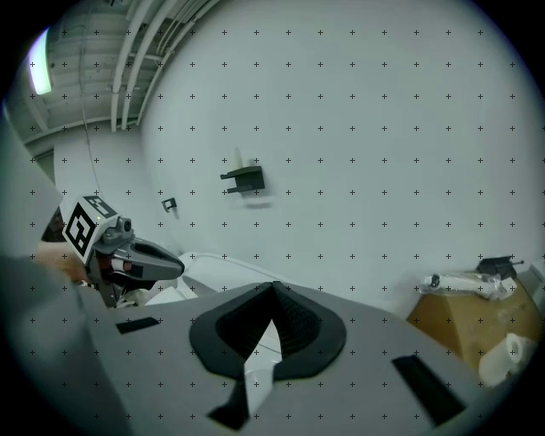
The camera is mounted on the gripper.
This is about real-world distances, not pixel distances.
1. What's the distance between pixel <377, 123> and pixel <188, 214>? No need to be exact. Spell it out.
One hundred thirty-four centimetres.
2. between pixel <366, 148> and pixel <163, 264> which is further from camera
Pixel <366, 148>.
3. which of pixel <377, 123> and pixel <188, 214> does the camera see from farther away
Pixel <188, 214>.
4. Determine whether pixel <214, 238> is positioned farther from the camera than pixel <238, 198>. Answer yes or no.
Yes.
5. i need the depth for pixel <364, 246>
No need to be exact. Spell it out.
Forty-two centimetres.
